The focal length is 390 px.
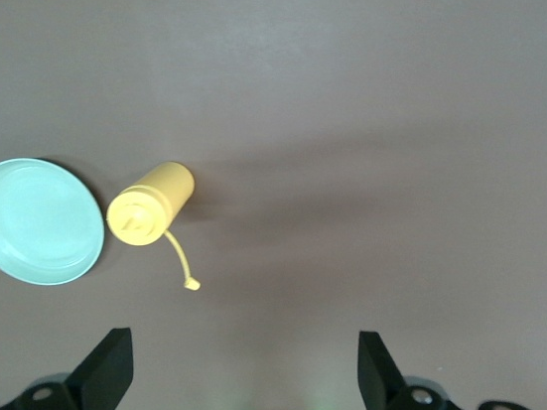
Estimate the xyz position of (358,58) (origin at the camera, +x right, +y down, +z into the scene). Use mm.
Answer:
(114, -196, 507)

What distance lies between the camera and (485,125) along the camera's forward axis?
53.1 cm

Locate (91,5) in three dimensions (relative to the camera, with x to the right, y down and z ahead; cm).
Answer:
(-23.8, -26.1, 49.5)

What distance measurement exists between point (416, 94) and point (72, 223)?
534mm

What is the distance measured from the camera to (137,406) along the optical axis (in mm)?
694

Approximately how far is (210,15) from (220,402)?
0.631 metres

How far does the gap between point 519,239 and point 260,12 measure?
0.504m

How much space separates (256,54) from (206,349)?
479mm

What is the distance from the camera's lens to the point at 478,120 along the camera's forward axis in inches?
20.83

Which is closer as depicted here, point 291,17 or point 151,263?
point 291,17

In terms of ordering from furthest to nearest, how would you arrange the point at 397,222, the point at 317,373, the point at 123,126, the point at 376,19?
1. the point at 317,373
2. the point at 397,222
3. the point at 123,126
4. the point at 376,19

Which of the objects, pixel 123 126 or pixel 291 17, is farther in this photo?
pixel 123 126

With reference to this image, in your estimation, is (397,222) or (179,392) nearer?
(397,222)

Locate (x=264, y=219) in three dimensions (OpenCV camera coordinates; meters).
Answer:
(-0.013, 0.022, 0.579)

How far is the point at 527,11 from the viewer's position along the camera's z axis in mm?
486

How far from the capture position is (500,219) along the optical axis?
1.877 ft

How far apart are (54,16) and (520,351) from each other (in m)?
0.876

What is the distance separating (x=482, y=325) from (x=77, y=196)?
26.39 inches

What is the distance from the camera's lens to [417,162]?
54.8 centimetres

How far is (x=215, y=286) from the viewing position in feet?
2.021

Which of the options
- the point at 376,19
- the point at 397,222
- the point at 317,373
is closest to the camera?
the point at 376,19

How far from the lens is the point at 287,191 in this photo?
564mm

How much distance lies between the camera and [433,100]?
0.522m
